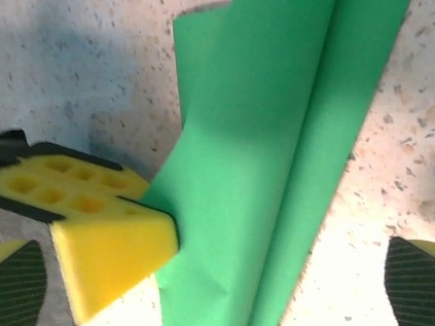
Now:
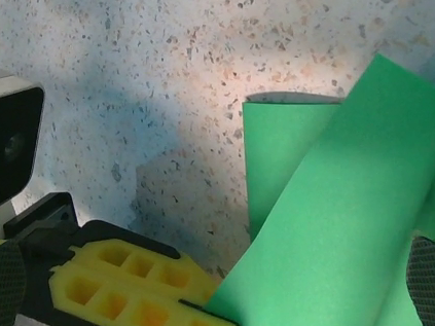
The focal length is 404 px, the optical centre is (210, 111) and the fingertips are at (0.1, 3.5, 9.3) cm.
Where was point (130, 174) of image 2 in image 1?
[81, 109]
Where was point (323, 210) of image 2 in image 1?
[234, 79]
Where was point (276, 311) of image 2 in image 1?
[201, 189]
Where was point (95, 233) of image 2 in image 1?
[42, 150]
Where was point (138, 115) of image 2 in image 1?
[88, 48]
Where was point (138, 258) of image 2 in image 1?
[81, 168]
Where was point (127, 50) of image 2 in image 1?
out of view
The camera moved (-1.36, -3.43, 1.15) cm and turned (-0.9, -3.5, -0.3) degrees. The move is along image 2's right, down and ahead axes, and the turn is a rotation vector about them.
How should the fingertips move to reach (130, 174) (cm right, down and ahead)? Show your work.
Match in image 1: (81, 109)
Lens distortion: small
Corrected for the turn = (81, 109) rotated by (0.9, 3.5, 0.3) degrees = (108, 102)
Shift in y = 102 − 174 = -72 px
Pixels from centre = 102 − 111 = -9 px
Depth = (focal length × move down − pixels from centre × move ahead) ÷ shift = (404 × (-3.43) − (-9) × 1.15) ÷ (-72) = (-1385.72 − (-10.35)) ÷ (-72) = -1375.37 ÷ (-72) = 19.1 cm
Right of the camera = (x − centre x) × depth ÷ focal length = (130 − 210) × 19.1 ÷ 404 = -3.8 cm
Down from the camera = (y − centre y) × depth ÷ focal length = (174 − 111) × 19.1 ÷ 404 = 3.0 cm
Offset = (right, down, depth) − fingertips = (-3.8, 3.0, 19.1) − (0.1, 3.5, 9.3) = (-3.9, -0.5, 9.8) cm
Between the fingers? no
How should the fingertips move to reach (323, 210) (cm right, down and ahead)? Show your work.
Match in image 1: (234, 79)
Lens distortion: small
Corrected for the turn = (234, 79) rotated by (0.9, 3.5, 0.3) degrees = (259, 73)
Shift in y = 73 − 210 = -137 px
Pixels from centre = 73 − 111 = -38 px
Depth = (focal length × move down − pixels from centre × move ahead) ÷ shift = (404 × (-3.43) − (-38) × 1.15) ÷ (-137) = (-1385.72 − (-43.7)) ÷ (-137) = -1342.02 ÷ (-137) = 9.8 cm
Right of the camera = (x − centre x) × depth ÷ focal length = (323 − 210) × 9.8 ÷ 404 = 2.7 cm
Down from the camera = (y − centre y) × depth ÷ focal length = (210 − 111) × 9.8 ÷ 404 = 2.4 cm
Offset = (right, down, depth) − fingertips = (2.7, 2.4, 9.8) − (0.1, 3.5, 9.3) = (2.6, -1.1, 0.5) cm
Between the fingers? maybe
